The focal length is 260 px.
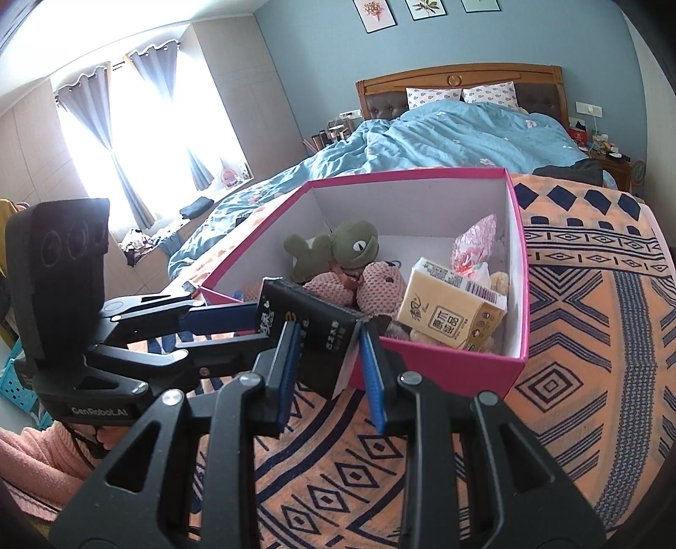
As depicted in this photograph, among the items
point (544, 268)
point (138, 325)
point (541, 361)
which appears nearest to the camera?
point (138, 325)

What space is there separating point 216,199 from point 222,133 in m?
0.732

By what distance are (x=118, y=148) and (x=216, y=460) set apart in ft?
8.761

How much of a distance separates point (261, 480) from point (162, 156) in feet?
8.787

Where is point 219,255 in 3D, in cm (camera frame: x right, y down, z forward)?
(-24.9, -2.3, 56.4)

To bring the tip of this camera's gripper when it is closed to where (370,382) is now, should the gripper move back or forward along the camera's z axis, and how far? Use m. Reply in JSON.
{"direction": "back", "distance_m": 0.042}

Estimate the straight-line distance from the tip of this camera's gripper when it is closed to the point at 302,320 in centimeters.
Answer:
1.6

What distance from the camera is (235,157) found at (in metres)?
2.412

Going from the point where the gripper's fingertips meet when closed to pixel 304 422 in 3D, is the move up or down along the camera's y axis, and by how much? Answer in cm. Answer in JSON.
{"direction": "down", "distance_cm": 11.3}

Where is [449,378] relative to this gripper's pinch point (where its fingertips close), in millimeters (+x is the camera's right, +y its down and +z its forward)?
(72, 31, 4)

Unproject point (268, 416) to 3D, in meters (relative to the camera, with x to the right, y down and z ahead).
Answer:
(-0.018, 0.045, 0.067)

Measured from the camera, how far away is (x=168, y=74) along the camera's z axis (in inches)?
68.12

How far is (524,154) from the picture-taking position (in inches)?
27.88

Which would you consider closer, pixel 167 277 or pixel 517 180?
pixel 517 180

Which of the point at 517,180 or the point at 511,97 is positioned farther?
the point at 511,97

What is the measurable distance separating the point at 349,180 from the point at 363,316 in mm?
282

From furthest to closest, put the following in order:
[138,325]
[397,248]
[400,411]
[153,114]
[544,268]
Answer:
1. [153,114]
2. [397,248]
3. [544,268]
4. [138,325]
5. [400,411]

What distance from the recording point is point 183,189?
2.250m

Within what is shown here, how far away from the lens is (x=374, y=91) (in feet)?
6.238

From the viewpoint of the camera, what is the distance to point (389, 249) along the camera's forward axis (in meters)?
0.367

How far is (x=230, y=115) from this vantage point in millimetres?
2123

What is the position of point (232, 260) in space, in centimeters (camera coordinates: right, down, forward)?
(-11.3, -0.6, 29.6)

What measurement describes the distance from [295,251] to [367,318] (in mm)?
226

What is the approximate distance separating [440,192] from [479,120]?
50.96 inches

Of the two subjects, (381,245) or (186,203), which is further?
(186,203)

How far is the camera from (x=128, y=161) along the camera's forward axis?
171.5 centimetres

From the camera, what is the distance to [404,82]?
1676mm
